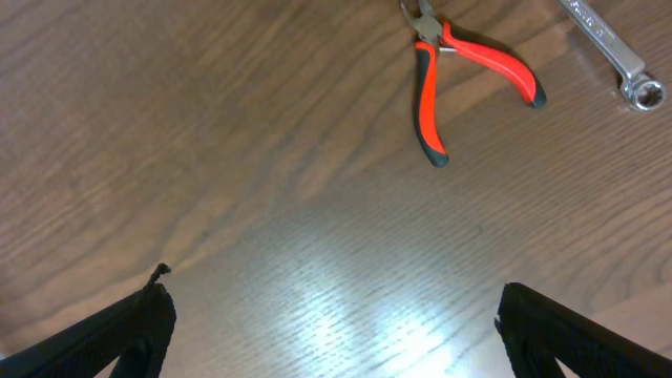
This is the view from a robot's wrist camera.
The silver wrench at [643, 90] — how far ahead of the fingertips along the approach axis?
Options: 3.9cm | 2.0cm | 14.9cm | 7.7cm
14.9cm
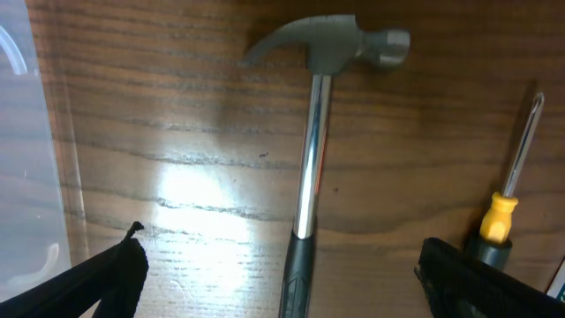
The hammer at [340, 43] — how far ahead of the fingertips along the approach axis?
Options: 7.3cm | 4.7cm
4.7cm
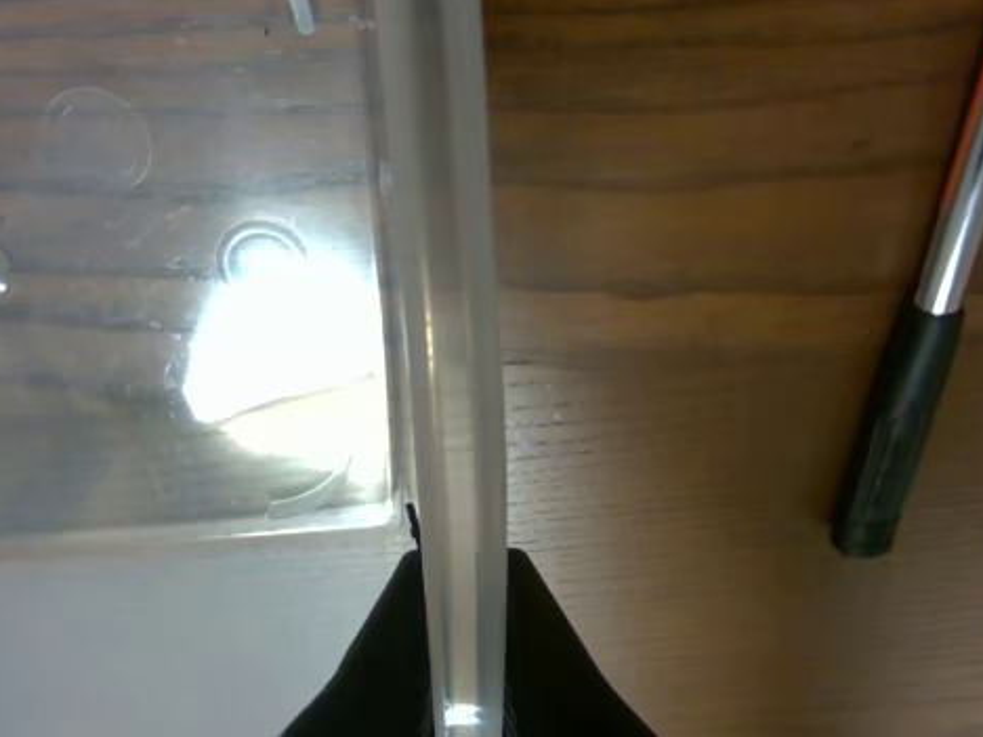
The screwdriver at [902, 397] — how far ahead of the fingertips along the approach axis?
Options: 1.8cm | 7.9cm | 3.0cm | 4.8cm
7.9cm
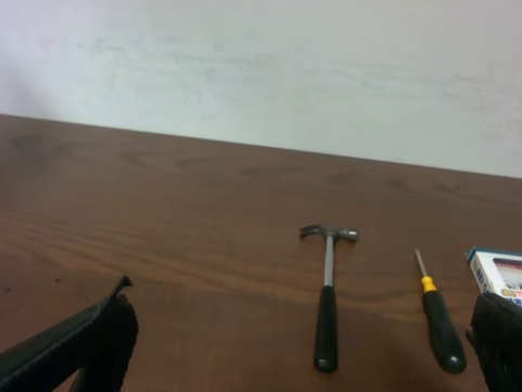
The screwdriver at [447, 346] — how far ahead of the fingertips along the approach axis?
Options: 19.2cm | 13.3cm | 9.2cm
13.3cm
